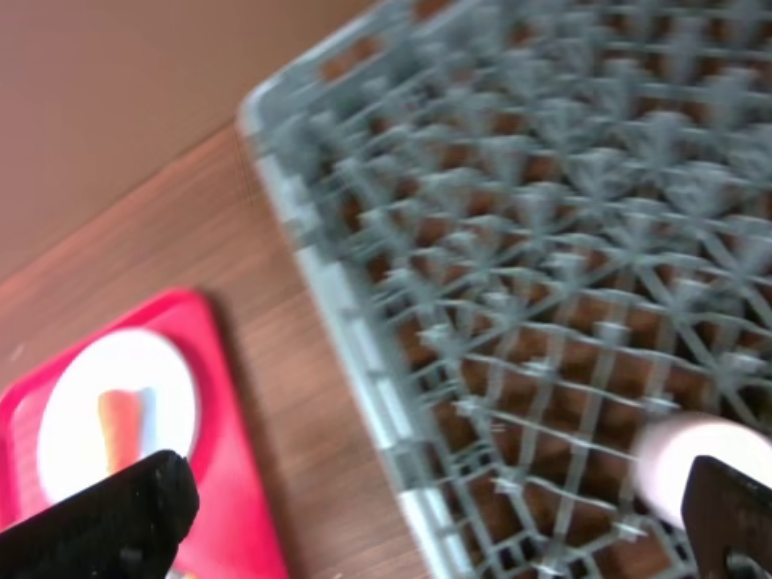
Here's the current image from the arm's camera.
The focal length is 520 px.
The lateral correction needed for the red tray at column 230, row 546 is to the left.
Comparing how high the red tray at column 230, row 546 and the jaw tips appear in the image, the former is lower.
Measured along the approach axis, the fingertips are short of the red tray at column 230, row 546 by 24.8 cm.
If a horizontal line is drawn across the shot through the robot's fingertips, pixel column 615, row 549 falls below it.
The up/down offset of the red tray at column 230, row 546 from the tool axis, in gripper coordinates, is 32.5 cm down.
